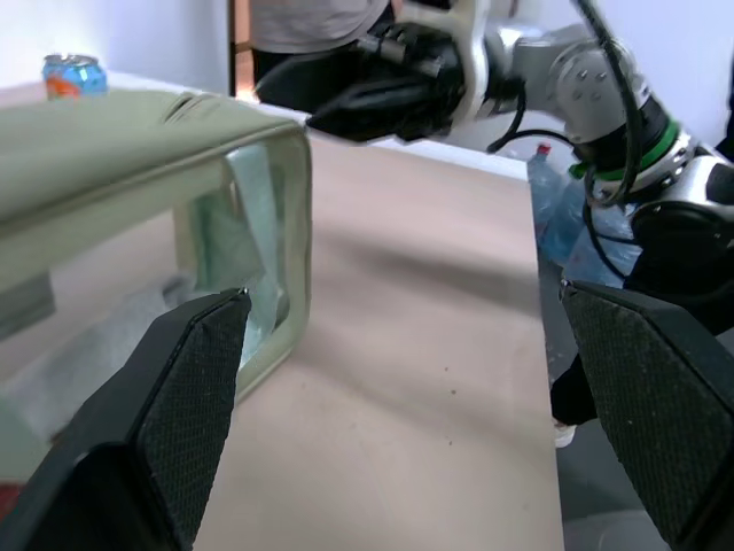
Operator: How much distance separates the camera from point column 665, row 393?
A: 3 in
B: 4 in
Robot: A: 3 in
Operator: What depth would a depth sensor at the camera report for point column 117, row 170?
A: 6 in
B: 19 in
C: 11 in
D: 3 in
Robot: A: 6 in
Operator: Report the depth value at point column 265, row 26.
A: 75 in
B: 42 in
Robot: B: 42 in
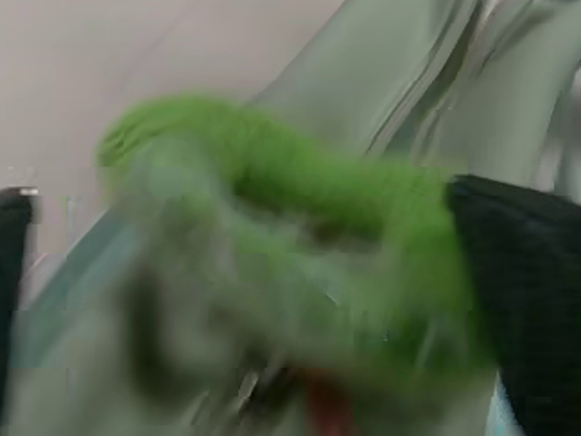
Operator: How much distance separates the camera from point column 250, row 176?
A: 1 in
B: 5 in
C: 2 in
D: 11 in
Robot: B: 5 in
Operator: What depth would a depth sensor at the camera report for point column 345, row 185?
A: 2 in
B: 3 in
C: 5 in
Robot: C: 5 in
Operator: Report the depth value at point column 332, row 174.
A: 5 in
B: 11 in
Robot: A: 5 in
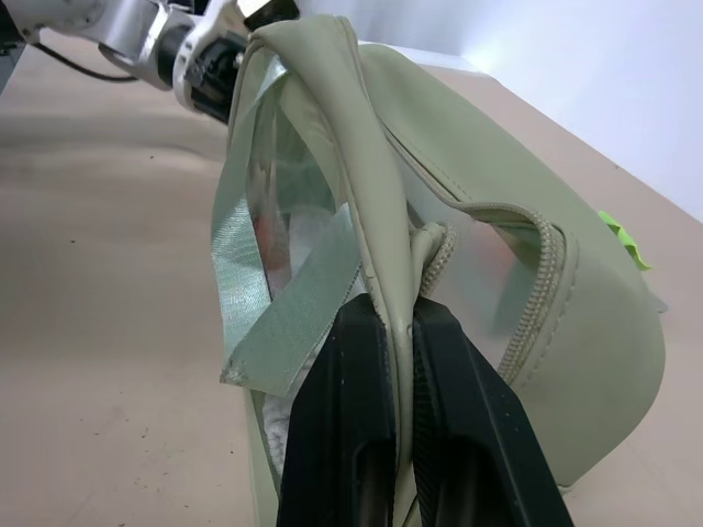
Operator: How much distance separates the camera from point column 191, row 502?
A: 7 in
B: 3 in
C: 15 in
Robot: A: 7 in
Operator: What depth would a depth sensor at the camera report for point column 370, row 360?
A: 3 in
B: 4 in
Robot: A: 3 in
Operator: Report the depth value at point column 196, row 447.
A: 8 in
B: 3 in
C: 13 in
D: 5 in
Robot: A: 8 in
